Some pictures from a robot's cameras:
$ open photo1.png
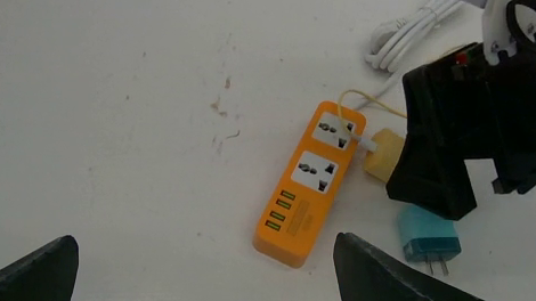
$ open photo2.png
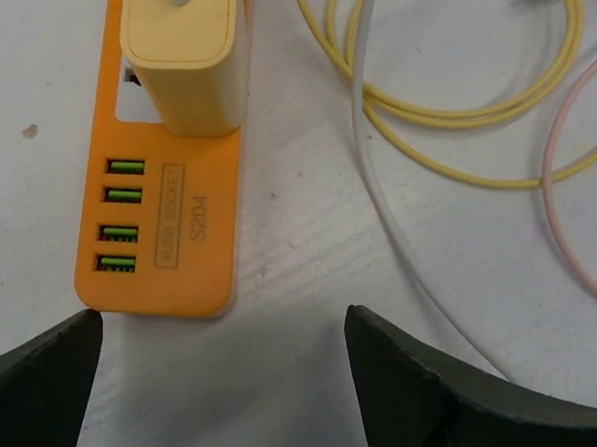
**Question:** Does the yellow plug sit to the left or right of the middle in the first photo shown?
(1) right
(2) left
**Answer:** 1

